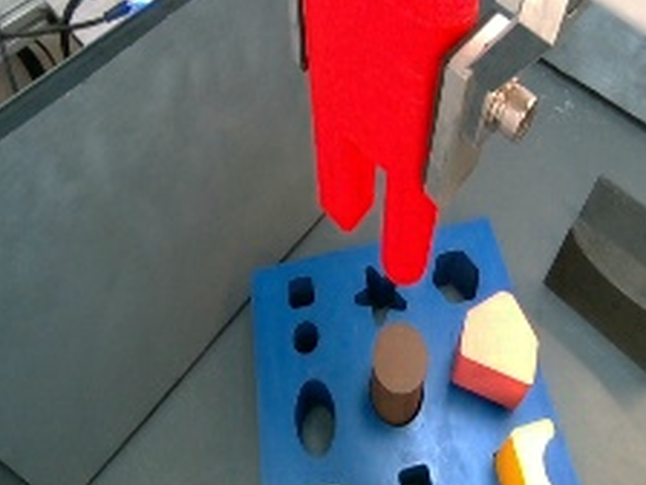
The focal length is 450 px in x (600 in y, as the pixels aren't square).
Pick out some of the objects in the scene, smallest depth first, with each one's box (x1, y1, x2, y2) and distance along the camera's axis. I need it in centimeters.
1. brown cylinder: [369, 323, 427, 427]; 32.1 cm
2. red pentagonal block: [453, 292, 539, 410]; 32.1 cm

